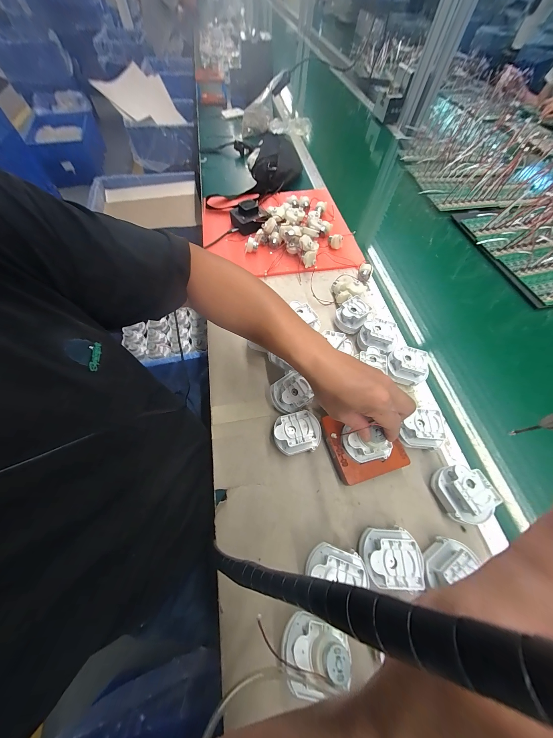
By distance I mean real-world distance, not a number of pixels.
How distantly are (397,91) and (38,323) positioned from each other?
4.960 ft

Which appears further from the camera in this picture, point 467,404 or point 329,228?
point 467,404

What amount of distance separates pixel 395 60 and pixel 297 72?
0.586 meters

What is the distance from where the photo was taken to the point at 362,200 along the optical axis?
114.0cm

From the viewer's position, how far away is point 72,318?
8.44 inches

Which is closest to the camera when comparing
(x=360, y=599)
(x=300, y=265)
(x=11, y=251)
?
(x=360, y=599)

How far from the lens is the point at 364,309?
1.433 feet

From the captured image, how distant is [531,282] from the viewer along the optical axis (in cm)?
55.5

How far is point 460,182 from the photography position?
77.1 cm

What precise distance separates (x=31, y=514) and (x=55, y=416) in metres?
0.068

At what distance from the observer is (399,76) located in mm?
977

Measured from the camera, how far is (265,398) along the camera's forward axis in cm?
40.3

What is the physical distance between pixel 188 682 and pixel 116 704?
0.541 ft

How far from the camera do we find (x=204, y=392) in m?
0.580

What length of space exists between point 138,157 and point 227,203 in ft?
4.323

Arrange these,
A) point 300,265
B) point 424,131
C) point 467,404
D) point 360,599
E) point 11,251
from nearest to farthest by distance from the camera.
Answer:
point 360,599
point 11,251
point 300,265
point 467,404
point 424,131

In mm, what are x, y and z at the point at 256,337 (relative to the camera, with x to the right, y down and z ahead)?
(-25, -40, 294)

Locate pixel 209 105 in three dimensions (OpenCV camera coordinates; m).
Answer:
(-0.283, -1.119, 0.992)

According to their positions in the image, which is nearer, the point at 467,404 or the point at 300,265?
the point at 300,265

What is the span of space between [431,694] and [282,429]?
0.855ft

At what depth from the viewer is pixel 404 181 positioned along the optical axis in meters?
0.873

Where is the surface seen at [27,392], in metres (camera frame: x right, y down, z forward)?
(-0.185, 0.018, 0.174)
